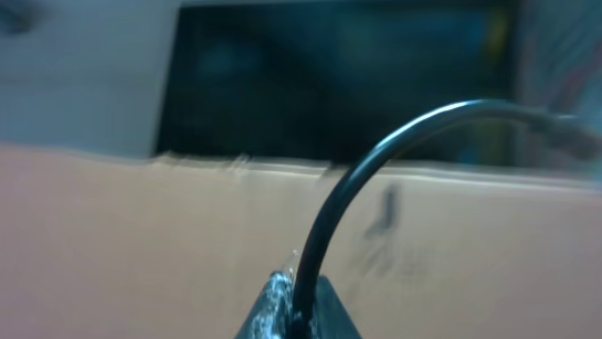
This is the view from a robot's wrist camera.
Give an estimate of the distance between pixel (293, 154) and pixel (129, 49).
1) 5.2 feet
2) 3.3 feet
1) 5.2 feet
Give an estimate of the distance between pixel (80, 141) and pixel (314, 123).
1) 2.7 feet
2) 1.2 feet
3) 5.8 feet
3) 5.8 feet
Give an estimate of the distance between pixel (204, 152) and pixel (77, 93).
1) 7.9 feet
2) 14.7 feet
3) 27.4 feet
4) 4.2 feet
4) 4.2 feet
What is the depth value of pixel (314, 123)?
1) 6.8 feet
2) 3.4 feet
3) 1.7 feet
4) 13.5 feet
1) 6.8 feet
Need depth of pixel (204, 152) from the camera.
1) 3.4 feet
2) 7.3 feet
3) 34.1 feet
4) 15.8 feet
2) 7.3 feet
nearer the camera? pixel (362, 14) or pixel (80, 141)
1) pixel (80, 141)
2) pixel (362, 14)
2) pixel (362, 14)
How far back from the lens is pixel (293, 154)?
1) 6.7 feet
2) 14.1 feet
1) 6.7 feet
